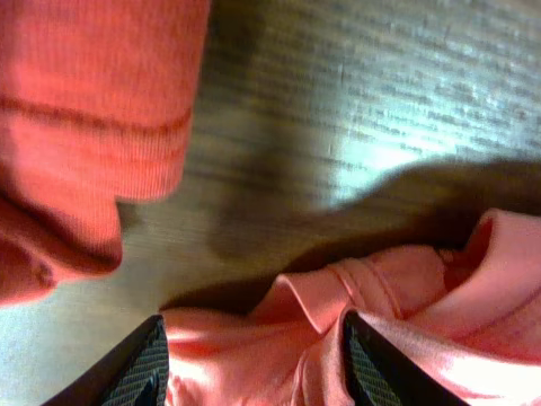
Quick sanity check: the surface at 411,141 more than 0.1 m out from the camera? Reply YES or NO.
NO.
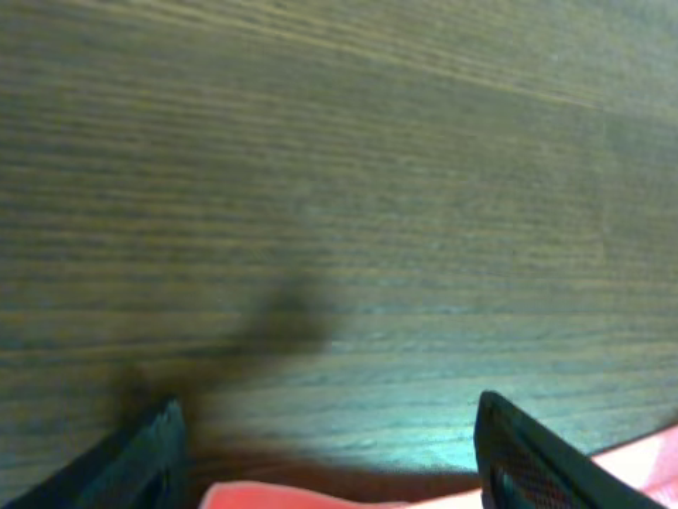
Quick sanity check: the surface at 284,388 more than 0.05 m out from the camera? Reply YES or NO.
YES.
